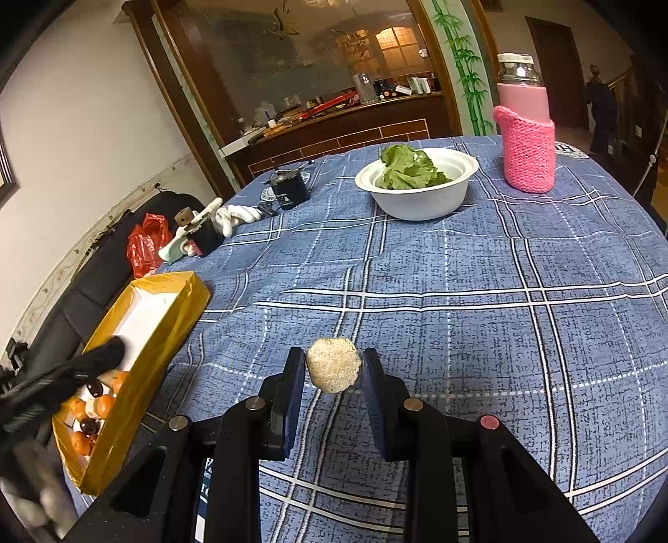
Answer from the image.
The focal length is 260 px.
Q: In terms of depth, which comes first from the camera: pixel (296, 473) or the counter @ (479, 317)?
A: Pixel (296, 473).
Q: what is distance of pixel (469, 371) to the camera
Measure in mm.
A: 139 mm.
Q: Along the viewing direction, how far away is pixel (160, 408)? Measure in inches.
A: 7.8 in.
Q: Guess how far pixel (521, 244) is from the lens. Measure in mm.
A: 189 mm.
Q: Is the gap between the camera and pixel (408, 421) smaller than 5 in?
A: Yes.
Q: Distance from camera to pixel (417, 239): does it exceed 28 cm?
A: No.
